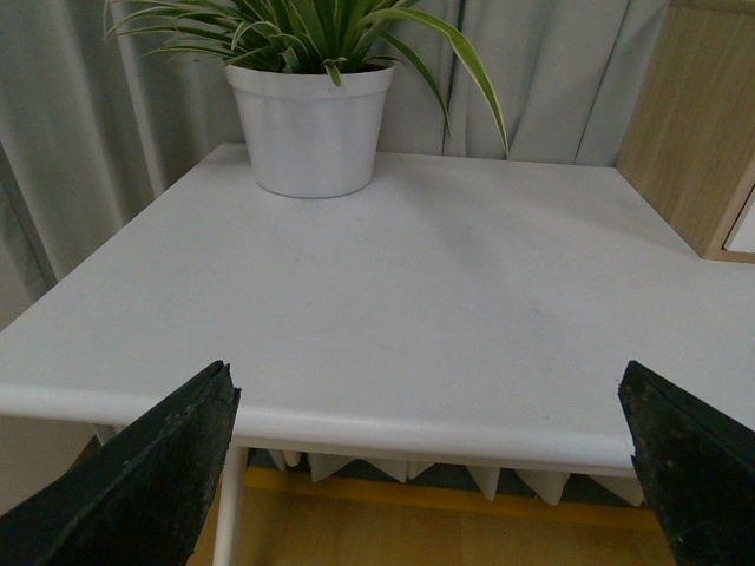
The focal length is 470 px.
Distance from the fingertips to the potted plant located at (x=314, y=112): 41.1 cm.
